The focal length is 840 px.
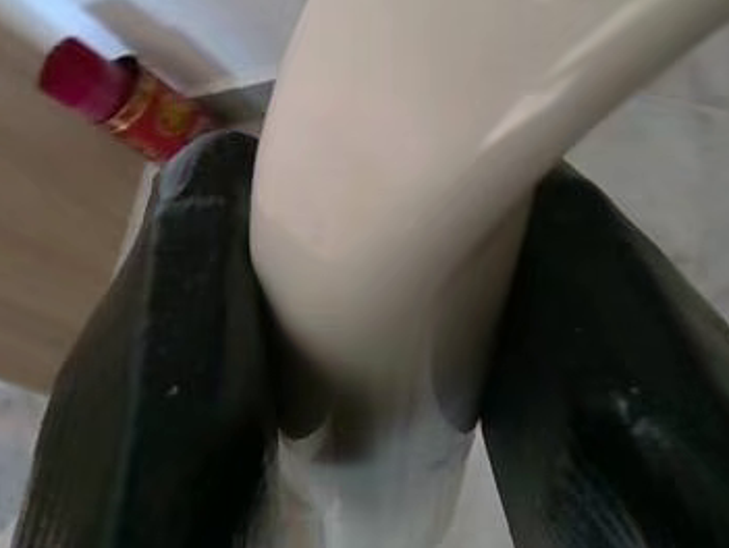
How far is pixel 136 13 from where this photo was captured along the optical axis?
3.179 feet

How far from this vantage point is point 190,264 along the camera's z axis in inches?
2.44

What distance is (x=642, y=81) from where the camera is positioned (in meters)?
0.062

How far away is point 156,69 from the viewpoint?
1.087m

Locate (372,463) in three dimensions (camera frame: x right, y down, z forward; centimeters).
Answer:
(0.1, 1.7, 7.8)

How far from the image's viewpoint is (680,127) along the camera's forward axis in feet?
2.929

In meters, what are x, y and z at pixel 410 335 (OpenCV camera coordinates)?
(0.003, 0.004, 0.063)

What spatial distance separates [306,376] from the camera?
67 millimetres

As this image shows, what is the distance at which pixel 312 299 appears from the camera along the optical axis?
0.202 feet

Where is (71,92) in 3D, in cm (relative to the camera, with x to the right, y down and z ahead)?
(-34.0, -21.1, 92.6)

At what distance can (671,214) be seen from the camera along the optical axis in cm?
87.5

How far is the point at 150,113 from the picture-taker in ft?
3.251
